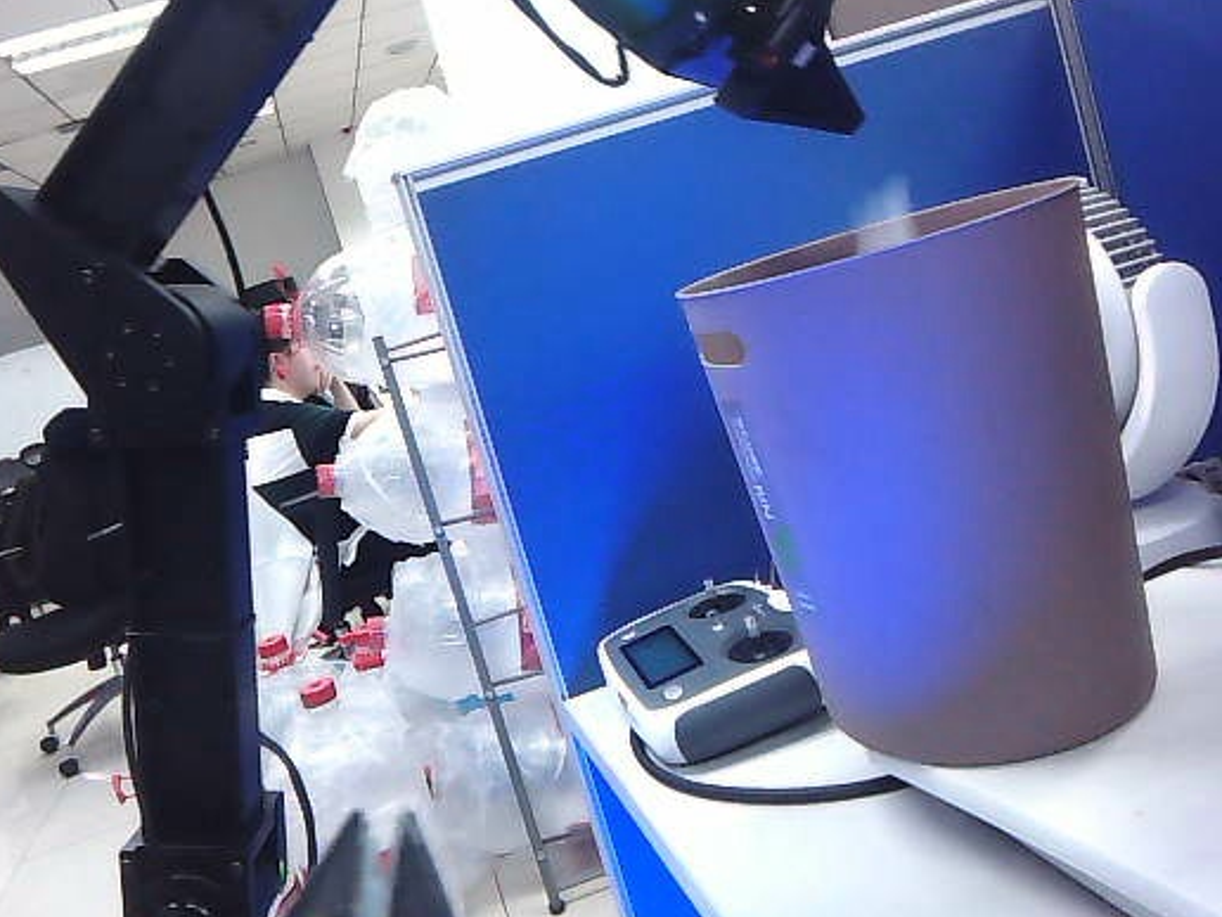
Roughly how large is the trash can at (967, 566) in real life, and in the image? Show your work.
True size ~ 30.1 cm
Endpoints: (874, 225), (1020, 760)
Size in pixels = sqrt((1020 - 874)**2 + (760 - 225)**2) = 555 px
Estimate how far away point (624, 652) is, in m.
0.82
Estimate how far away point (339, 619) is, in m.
2.70
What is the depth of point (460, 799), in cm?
191.1
